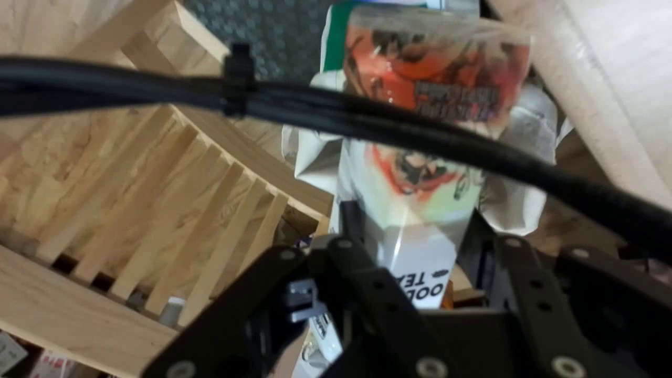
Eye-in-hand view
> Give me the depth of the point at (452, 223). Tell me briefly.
Roughly 150 mm.
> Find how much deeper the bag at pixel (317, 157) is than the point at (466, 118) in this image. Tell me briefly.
Looks like 317 mm.
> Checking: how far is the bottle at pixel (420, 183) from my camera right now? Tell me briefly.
The bottle at pixel (420, 183) sits about 138 mm away.
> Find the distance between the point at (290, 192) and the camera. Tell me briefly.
The depth is 750 mm.
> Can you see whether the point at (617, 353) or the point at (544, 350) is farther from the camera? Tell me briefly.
I'd go with the point at (617, 353).
